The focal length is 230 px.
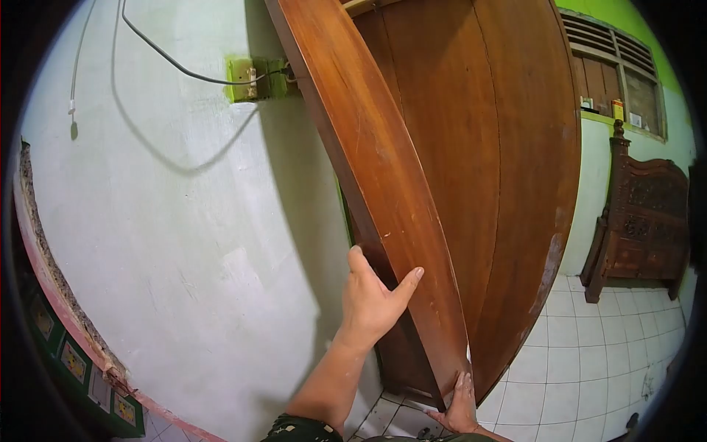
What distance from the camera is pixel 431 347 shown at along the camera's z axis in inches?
13.32

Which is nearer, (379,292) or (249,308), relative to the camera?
(379,292)

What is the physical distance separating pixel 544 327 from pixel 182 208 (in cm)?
194.6

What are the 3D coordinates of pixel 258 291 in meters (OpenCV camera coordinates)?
(-0.190, 0.144, 0.389)

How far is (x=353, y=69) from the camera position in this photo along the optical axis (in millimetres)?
285

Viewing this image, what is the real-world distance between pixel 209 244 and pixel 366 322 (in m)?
0.268

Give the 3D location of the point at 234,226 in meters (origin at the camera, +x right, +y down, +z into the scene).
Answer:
(-0.210, 0.016, 0.347)

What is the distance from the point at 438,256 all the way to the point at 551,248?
0.804 ft

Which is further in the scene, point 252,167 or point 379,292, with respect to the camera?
point 252,167

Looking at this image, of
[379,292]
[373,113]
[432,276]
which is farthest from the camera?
[432,276]

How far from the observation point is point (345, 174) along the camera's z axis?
0.893 feet

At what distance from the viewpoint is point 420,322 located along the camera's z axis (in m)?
0.326

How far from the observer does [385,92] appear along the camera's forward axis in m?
0.328

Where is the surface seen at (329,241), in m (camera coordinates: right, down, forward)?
(-0.068, 0.062, 0.555)

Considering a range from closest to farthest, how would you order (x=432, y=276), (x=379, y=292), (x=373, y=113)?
1. (x=379, y=292)
2. (x=373, y=113)
3. (x=432, y=276)

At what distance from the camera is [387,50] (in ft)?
1.134

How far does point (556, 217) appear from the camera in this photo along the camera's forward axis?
0.292 meters

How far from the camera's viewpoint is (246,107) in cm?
33.0

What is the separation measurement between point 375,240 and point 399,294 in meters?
0.076

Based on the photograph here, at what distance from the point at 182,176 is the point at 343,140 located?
0.246m

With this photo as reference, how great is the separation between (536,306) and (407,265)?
0.381 metres

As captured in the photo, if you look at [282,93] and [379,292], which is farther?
[282,93]

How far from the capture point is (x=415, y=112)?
38.3cm
